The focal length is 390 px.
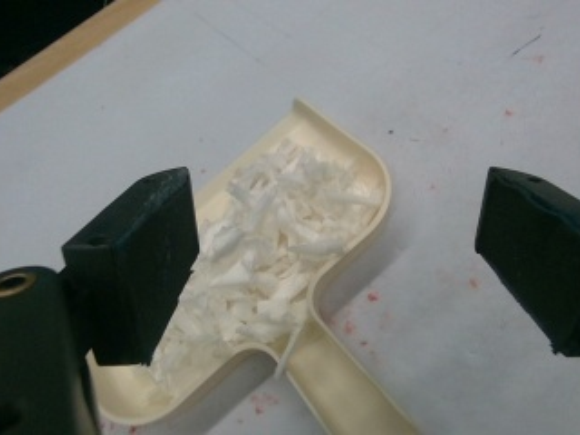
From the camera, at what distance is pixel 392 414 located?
0.515 feet

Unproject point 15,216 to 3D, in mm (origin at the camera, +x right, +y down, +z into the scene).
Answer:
(-191, -1, 287)

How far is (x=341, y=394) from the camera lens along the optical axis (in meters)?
0.17

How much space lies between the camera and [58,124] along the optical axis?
32.4 cm

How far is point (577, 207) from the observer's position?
2.99 inches

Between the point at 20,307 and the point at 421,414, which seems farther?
the point at 421,414

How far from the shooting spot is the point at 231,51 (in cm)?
30.4

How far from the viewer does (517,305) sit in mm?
160

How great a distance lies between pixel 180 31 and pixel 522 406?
0.35 m

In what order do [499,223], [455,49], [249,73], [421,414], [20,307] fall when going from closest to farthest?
[20,307]
[499,223]
[421,414]
[455,49]
[249,73]

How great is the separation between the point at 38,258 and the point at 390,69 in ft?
0.83

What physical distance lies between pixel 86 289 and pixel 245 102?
0.22 metres

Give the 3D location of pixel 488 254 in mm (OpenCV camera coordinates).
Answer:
(52, 10, 99)

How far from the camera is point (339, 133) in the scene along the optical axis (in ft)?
0.68

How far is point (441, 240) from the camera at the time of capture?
0.18 meters

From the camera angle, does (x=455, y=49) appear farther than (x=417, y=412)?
Yes

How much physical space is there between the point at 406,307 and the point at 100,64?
12.84 inches
